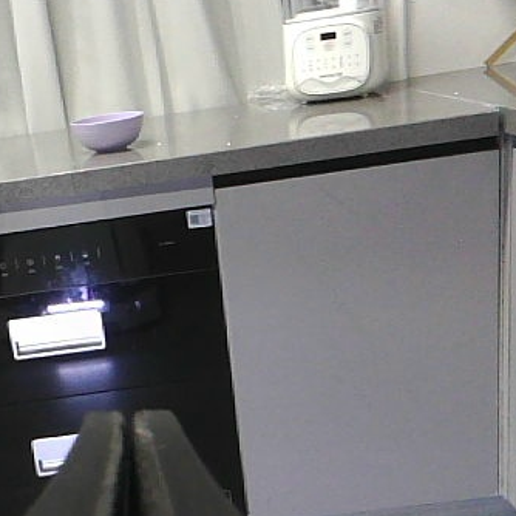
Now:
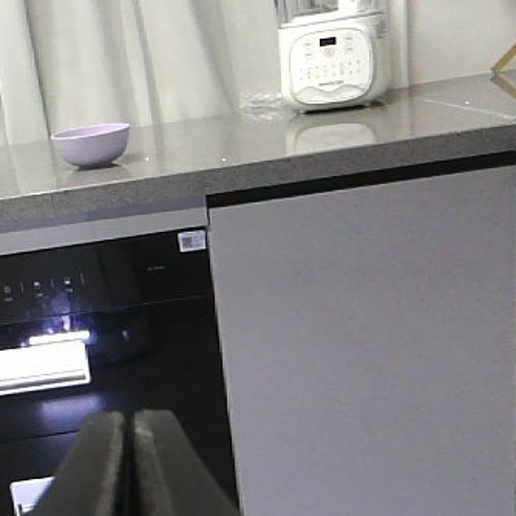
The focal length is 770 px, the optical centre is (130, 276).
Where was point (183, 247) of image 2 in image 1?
[190, 224]
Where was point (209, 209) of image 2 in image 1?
[215, 189]
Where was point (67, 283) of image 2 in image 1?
[84, 256]
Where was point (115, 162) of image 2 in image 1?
[129, 147]
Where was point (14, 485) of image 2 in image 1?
[35, 443]
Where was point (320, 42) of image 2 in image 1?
[321, 37]
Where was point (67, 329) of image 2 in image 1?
[84, 299]
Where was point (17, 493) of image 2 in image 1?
[38, 450]
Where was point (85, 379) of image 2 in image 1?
[101, 345]
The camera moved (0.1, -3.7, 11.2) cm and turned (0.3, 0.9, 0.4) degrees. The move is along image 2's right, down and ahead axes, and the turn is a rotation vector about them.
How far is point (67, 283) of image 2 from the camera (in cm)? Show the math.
In image 1: (84, 256)
Lens distortion: small
Without the rotation = (84, 256) rotated by (-0.3, -0.9, -0.4) degrees = (72, 260)
Disparity in y = 260 - 283 = -23 px
Pixels from centre = 260 - 276 = -16 px
Depth = (focal length × move down - pixels from centre × move ahead) / disparity = (770 × (-3.7) - (-16) × 11.2) / (-23) = (-2849 - (-179.2)) / (-23) = -2669.8 / (-23) = 116.1 cm
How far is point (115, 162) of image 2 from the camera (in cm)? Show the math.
In image 1: (129, 147)
Lens distortion: small
Without the rotation = (129, 147) rotated by (-0.3, -0.9, -0.4) degrees = (116, 151)
Disparity in y = 151 - 162 = -11 px
Pixels from centre = 151 - 276 = -125 px
Depth = (focal length × move down - pixels from centre × move ahead) / disparity = (770 × (-3.7) - (-125) × 11.2) / (-11) = (-2849 - (-1400)) / (-11) = -1449 / (-11) = 131.7 cm
